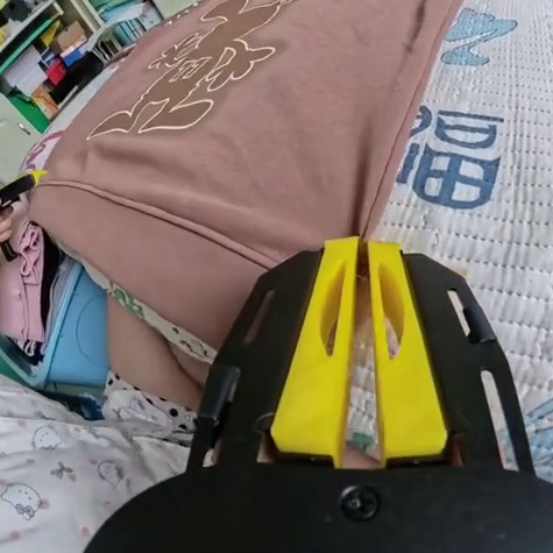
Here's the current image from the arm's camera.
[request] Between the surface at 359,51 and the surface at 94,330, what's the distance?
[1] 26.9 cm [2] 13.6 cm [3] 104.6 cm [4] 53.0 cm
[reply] 3
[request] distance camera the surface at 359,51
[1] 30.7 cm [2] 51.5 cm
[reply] 1
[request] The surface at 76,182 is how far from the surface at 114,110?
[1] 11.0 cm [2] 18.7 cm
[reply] 2
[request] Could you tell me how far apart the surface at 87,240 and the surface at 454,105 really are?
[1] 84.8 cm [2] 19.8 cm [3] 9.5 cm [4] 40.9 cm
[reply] 4
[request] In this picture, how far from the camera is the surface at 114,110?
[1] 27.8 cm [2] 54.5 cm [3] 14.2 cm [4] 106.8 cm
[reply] 2
